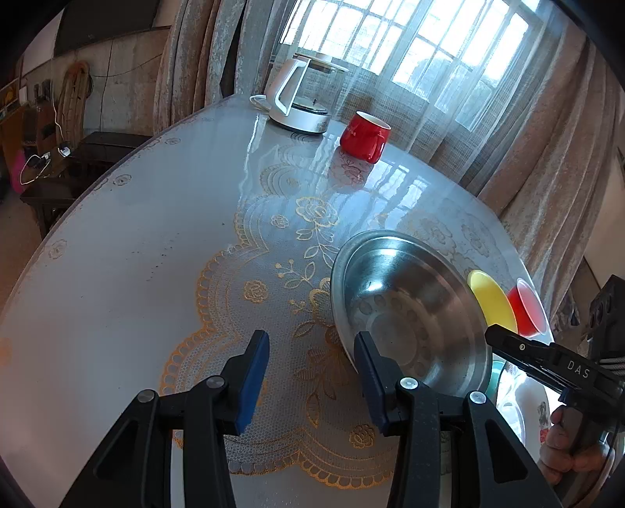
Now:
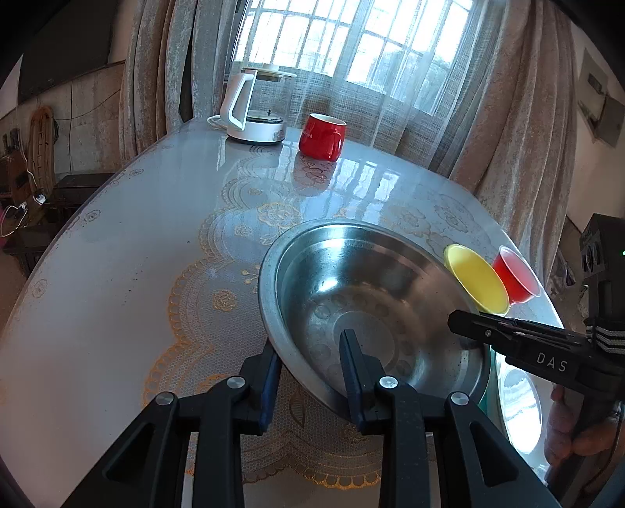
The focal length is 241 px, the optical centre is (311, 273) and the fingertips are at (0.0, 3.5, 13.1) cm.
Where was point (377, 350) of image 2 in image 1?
[400, 351]
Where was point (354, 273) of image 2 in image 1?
[397, 280]
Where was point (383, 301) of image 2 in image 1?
[415, 309]
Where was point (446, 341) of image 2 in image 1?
[459, 354]
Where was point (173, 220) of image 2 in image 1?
[208, 198]
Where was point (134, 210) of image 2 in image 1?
[167, 180]
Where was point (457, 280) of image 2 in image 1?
[479, 309]
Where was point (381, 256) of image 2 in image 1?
[424, 271]
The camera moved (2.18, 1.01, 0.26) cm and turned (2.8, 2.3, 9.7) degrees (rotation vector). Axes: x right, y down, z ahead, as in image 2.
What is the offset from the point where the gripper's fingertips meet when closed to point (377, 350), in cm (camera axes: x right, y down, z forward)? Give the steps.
In image 1: (400, 351)
Lens distortion: too large to triangulate
Estimated depth ~ 17.9 cm
Right of the camera ~ 5.3 cm
Down from the camera ~ 6.2 cm
From the fingertips = (right, down, depth) - fingertips = (5.3, 6.2, 17.9) - (0.0, 3.5, 13.1) = (5.3, 2.7, 4.8) cm
If I closed now, would that point be between the fingertips? no
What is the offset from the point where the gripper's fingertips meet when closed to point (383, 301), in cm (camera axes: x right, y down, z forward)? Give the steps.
In image 1: (415, 309)
Lens distortion: too large to triangulate
Estimated depth ~ 21.1 cm
Right of the camera ~ 6.6 cm
Down from the camera ~ 2.6 cm
From the fingertips = (right, down, depth) - fingertips = (6.6, 2.6, 21.1) - (0.0, 3.5, 13.1) = (6.6, -0.9, 8.0) cm
If I closed now, would that point be between the fingertips? no
